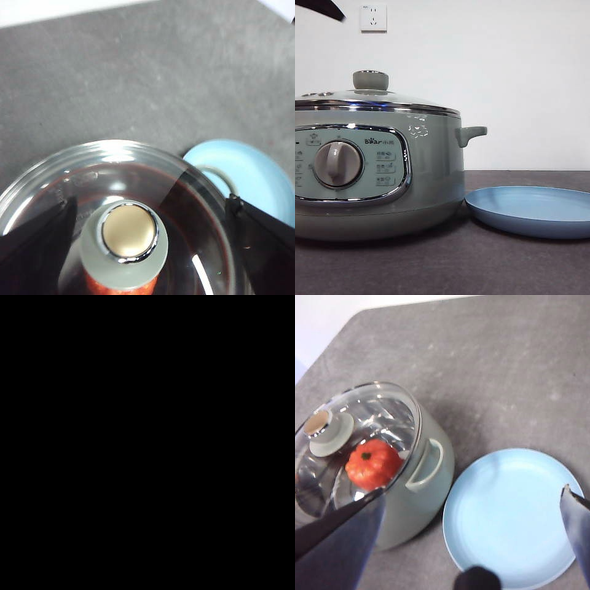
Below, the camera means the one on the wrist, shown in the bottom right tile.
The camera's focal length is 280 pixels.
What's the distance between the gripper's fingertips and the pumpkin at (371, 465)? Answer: 305 mm
